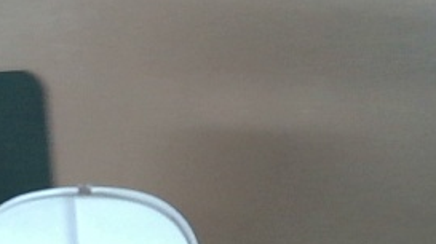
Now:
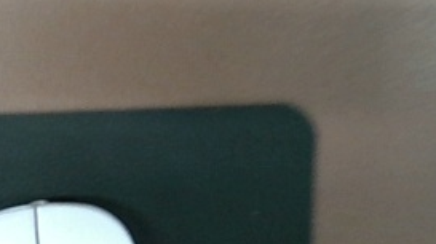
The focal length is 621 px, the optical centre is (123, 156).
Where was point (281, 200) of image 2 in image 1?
[28, 136]
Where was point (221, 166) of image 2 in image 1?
out of view
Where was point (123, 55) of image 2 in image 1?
out of view
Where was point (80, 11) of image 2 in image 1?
out of view
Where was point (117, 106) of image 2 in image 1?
out of view
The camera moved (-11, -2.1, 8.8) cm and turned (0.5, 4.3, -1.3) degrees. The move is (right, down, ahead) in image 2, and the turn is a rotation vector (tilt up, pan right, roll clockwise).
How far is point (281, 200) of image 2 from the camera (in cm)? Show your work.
Match in image 1: (28, 136)
Lens distortion: small
Without the rotation = (28, 136) rotated by (-0.5, -4.3, 1.3) degrees = (-20, 138)
Shift in x = -20 − 281 = -301 px
Pixels from centre = -20 − 123 = -143 px
Depth = (focal length × move right − pixels from centre × move ahead) / shift = (621 × (-11) − (-143) × 8.8) / (-301) = (-6831 − (-1258.4)) / (-301) = -5572.6 / (-301) = 18.5 cm
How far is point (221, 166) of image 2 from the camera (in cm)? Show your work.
Match in image 1: out of view, so can't triangulate
Depth ≈ 18.1 cm
